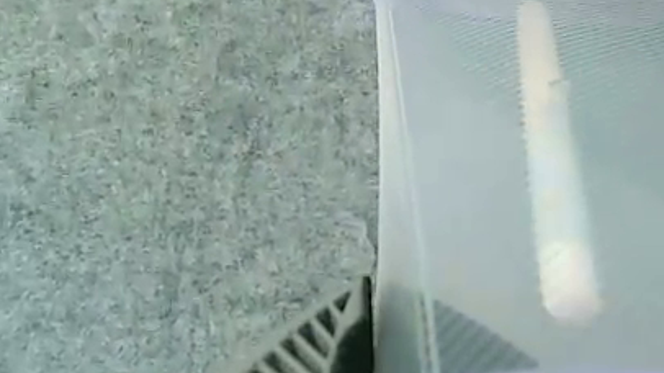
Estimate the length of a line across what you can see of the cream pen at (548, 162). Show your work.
True size: about 1.7 cm
Opposite edges: (527, 166), (577, 158)
Size in the image = sqrt((577 - 527)^2 + (166 - 158)^2) = 51 px
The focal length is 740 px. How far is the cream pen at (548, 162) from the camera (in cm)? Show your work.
Depth = focal length * true size / size in the image = 740 * 1.7 / 51 = 24.7 cm
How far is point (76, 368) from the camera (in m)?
0.249
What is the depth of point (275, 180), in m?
0.257
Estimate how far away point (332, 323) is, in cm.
11.9
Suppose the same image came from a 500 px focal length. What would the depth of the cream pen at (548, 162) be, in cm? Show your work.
Depth = focal length * true size / size in the image = 500 * 1.7 / 51 = 16.7 cm
